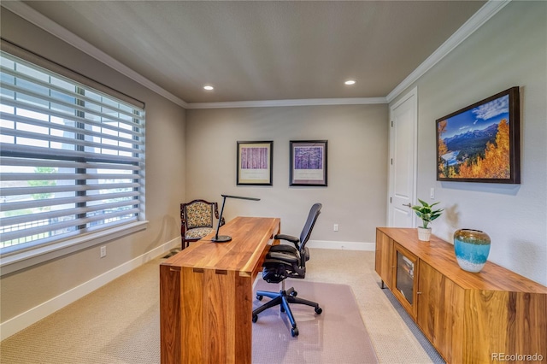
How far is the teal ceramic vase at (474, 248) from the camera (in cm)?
142.0
